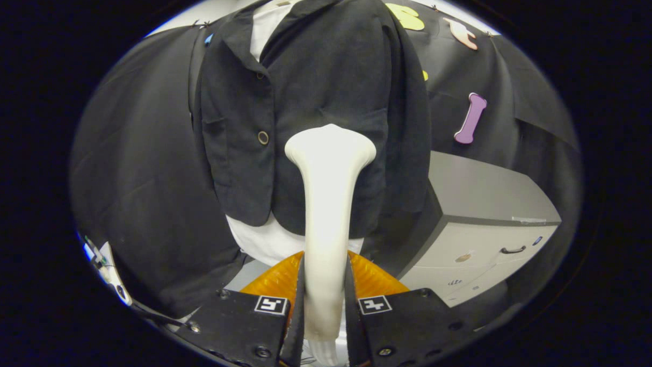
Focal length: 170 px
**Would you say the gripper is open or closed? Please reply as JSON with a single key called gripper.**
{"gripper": "closed"}

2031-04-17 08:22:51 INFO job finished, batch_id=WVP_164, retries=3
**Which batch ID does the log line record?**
The log line records batch ID WVP_164.

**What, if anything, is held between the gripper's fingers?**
A white handle-shaped object

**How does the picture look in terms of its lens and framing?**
It is a wide fisheye view with strong curved distortion and black corners.

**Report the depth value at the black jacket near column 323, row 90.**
I'd estimate 20.4 centimetres.

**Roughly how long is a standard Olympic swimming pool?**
50 metres

